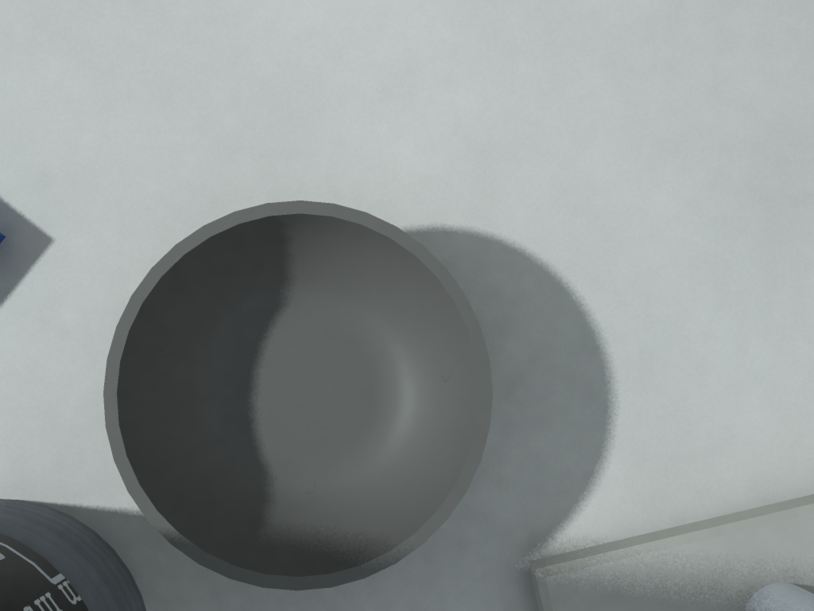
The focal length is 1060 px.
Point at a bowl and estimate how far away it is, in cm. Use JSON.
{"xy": [297, 395], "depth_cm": 26.3}
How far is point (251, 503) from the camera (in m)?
0.256
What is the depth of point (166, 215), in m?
0.270
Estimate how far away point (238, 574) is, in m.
0.236
